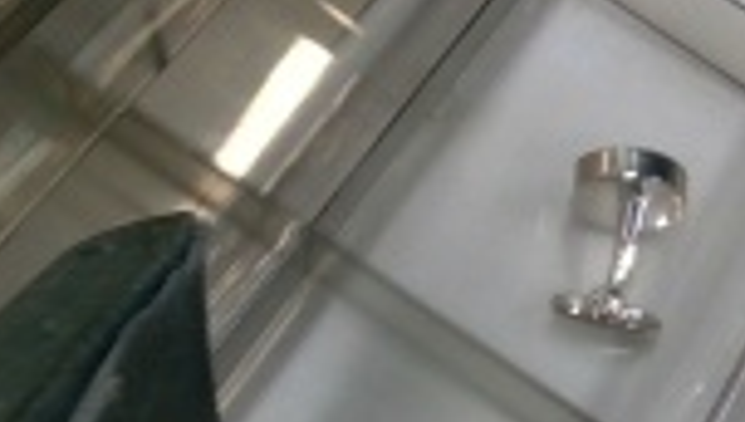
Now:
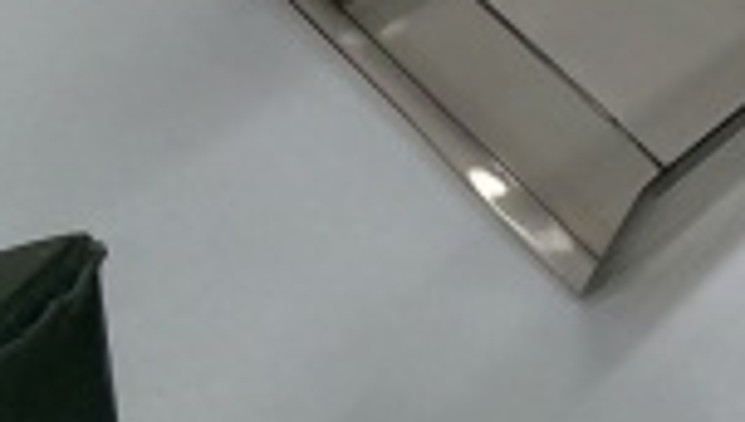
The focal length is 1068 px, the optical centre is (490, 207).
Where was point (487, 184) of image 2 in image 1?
out of view
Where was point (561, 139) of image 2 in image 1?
out of view
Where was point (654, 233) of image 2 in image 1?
out of view
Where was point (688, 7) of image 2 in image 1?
out of view
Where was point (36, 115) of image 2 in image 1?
out of view
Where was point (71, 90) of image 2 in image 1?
out of view
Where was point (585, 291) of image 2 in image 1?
out of view
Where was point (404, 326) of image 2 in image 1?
out of view
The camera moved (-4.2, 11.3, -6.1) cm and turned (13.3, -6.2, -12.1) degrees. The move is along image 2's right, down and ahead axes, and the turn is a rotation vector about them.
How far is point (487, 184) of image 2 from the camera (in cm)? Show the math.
In image 1: out of view, so can't triangulate
Estimated depth ≈ 16.9 cm
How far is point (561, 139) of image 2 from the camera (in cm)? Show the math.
In image 1: out of view, so can't triangulate
Estimated depth ≈ 15.4 cm
